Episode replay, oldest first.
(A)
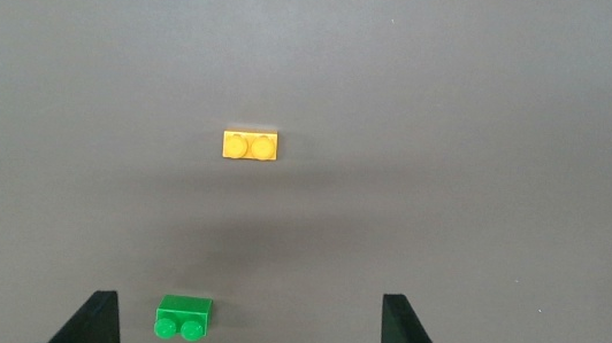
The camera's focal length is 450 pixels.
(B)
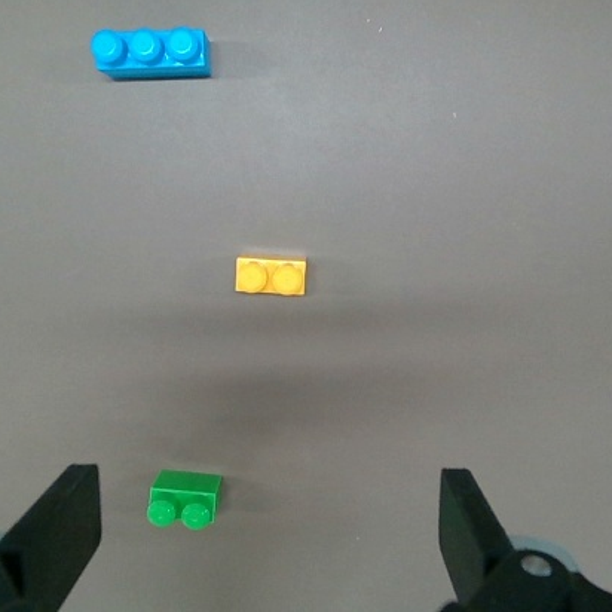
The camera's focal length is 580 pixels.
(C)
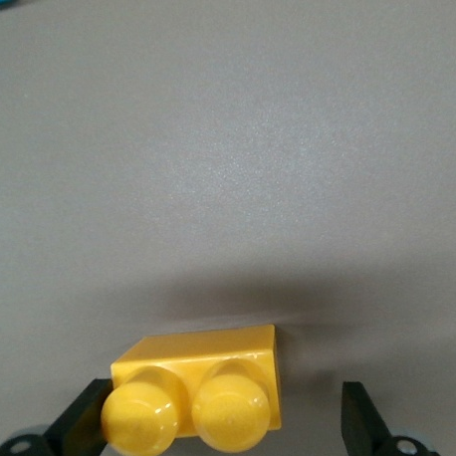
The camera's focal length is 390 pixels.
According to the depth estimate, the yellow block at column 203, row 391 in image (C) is 135 mm from the camera.
